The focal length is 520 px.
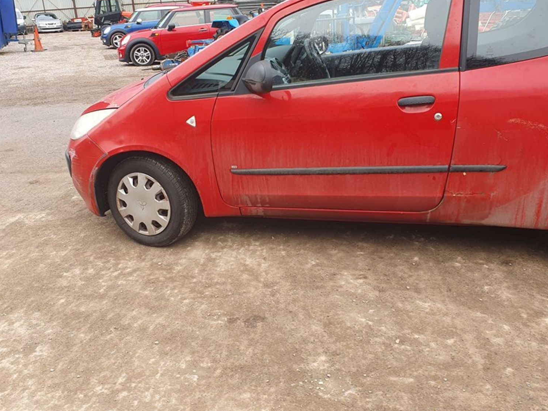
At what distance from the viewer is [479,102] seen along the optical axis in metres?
2.72

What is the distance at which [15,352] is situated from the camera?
8.13ft

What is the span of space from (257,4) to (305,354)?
22.7 metres

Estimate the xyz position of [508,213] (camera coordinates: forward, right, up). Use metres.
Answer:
(2.91, 1.29, -0.04)

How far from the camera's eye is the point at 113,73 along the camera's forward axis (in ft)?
46.5

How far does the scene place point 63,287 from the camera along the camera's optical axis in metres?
3.09

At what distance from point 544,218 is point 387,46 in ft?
4.21

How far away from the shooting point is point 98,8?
28.8m

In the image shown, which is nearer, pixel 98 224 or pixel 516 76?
pixel 516 76

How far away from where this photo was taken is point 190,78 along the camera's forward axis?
329 centimetres

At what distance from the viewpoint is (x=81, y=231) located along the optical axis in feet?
12.9

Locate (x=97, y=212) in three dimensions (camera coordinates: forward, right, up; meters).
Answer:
(3.68, -1.25, -0.05)

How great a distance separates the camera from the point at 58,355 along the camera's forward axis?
246 centimetres

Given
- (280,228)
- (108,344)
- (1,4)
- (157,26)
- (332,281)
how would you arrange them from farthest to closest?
(157,26) > (1,4) > (280,228) > (332,281) > (108,344)

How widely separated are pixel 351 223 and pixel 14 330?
225 cm

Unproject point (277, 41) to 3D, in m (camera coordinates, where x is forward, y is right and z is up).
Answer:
(3.21, 0.02, 1.02)

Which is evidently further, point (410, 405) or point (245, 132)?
point (245, 132)

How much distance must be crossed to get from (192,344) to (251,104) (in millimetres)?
1446

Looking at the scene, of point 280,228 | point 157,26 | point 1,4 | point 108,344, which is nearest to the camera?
point 108,344

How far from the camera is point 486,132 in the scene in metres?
2.74

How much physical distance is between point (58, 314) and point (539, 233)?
113 inches

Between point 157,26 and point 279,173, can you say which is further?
point 157,26

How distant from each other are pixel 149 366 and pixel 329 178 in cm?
148
